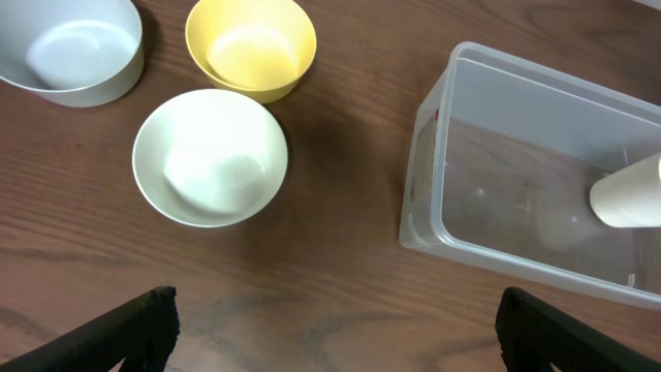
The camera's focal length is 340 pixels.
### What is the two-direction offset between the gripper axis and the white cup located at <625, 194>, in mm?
297 right, 83 down

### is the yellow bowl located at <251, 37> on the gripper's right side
no

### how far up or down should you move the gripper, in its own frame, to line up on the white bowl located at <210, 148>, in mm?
33 down

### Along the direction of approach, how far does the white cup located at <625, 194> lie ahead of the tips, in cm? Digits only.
22.9

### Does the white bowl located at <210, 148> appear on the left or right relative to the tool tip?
left

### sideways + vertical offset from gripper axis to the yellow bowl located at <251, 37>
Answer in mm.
88 left, 58 up

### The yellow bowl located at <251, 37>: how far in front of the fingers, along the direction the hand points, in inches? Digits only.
12.7

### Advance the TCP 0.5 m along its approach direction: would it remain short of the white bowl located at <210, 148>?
no

